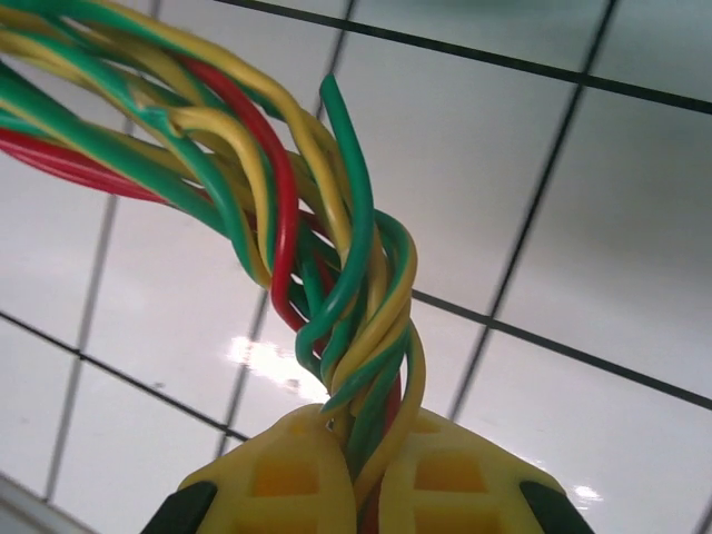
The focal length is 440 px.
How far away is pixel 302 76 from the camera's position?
196mm

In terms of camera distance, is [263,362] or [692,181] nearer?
[692,181]

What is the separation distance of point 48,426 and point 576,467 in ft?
0.933

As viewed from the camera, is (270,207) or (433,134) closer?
(270,207)

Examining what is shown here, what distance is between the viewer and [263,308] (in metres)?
0.211

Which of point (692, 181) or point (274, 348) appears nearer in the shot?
point (692, 181)

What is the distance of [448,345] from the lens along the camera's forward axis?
18.8 cm

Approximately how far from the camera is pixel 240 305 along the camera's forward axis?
214mm

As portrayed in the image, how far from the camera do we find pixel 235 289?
8.44 inches

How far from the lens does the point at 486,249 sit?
18.0 cm

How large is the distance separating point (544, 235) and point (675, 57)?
76 millimetres

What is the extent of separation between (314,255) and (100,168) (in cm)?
3.6

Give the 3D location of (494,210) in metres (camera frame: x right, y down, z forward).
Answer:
(0.056, -0.025, 0.178)

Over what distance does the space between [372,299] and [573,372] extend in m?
0.136

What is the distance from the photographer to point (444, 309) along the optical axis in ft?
0.613

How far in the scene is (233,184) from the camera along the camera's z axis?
0.071 m

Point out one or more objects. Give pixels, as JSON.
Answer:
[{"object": "cables", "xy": [334, 245]}]

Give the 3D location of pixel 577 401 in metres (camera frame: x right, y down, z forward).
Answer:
(0.089, 0.052, 0.175)
